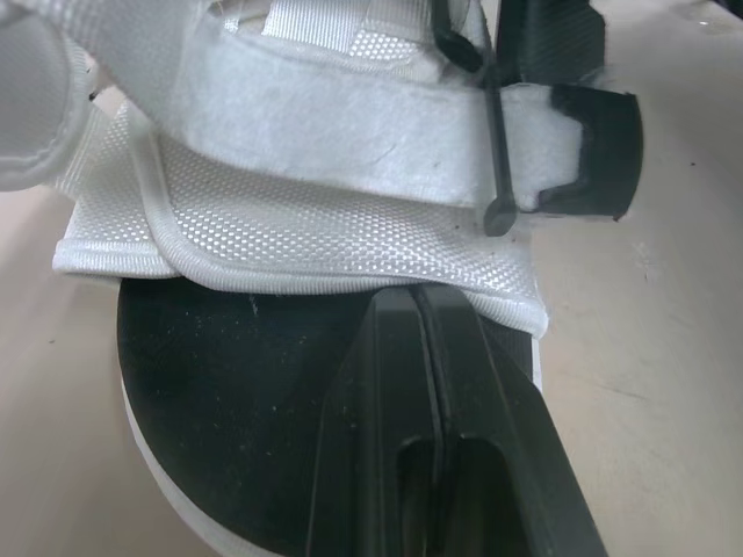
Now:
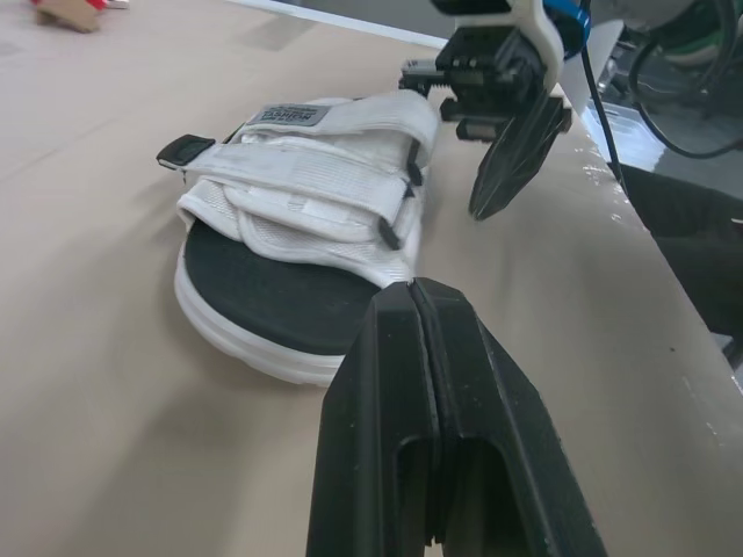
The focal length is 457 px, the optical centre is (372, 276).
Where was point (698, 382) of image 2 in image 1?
out of view
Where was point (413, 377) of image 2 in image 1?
on the gripper
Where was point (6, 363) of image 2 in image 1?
out of view
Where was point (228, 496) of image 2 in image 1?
out of view
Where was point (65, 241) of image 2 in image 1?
out of view
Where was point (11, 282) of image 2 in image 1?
out of view
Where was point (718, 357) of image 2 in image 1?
out of view
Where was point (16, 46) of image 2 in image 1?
out of view
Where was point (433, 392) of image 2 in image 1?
on the gripper
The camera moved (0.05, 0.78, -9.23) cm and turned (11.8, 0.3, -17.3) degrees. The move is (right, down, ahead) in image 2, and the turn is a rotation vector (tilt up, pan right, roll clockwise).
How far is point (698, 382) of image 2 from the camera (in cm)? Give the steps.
In image 1: out of view, so can't triangulate
Estimated depth ≈ 21.9 cm
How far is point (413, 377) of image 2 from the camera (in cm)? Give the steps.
In image 1: it moves with the camera, so can't triangulate
Estimated depth ≈ 6.3 cm
